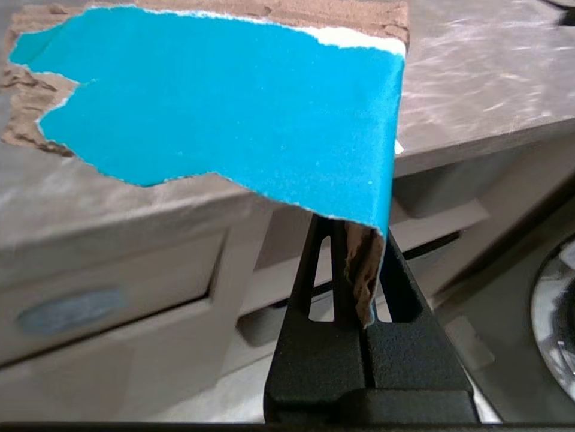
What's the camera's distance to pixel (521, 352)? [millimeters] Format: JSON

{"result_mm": 1006}

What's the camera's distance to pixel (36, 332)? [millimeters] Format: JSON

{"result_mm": 373}

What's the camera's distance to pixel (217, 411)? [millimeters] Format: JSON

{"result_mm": 1007}

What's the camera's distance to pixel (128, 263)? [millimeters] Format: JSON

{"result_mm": 351}

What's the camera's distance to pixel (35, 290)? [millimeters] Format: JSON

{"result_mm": 317}

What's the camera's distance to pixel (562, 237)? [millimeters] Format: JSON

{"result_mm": 860}

